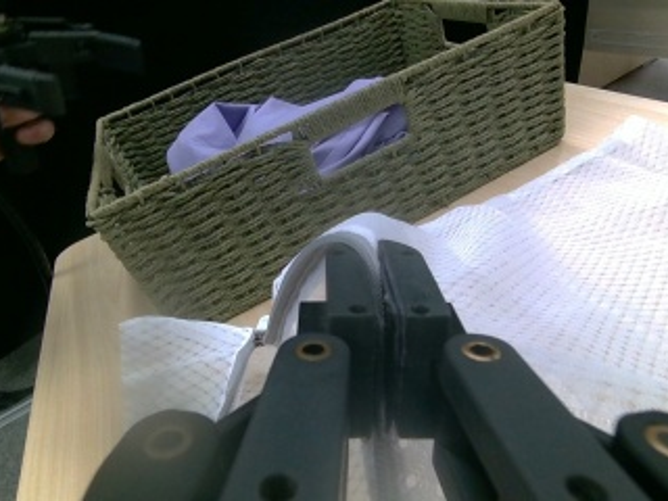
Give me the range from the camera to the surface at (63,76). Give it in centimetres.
Roughly 35.4 centimetres.
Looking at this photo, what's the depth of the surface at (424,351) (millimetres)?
About 78 millimetres.
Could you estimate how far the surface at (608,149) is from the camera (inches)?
14.9 inches, roughly.
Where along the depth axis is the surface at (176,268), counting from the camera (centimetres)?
It's roughly 32.0 centimetres from the lens.
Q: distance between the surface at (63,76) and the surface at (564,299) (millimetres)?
About 401 millimetres, straight-line.
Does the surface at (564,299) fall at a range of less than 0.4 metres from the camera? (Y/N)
Y.
